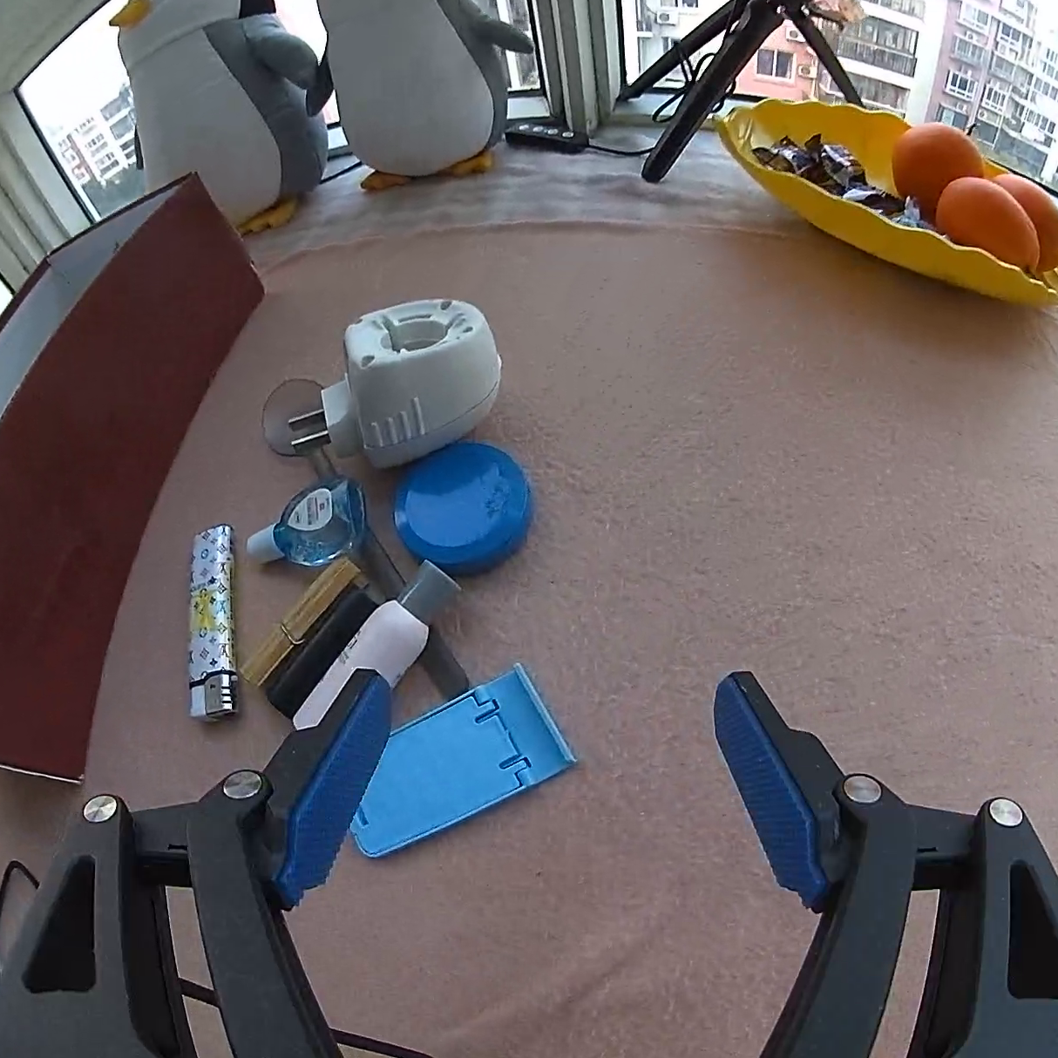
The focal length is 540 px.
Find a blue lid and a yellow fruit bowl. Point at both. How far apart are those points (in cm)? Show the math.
Blue lid: pixel (463, 506), depth ≈ 18.6 cm
Yellow fruit bowl: pixel (870, 132), depth ≈ 26.6 cm
Difference in the image plane ≈ 40.1 cm
Depth difference = 26.6 - 18.6 = 8.0 cm
Total distance = √(difference in the image plane² + depth difference²) = √(40.1² + 8.0²) = 40.9 cm
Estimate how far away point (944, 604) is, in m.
0.162
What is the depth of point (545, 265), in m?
0.263
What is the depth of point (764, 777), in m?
0.081
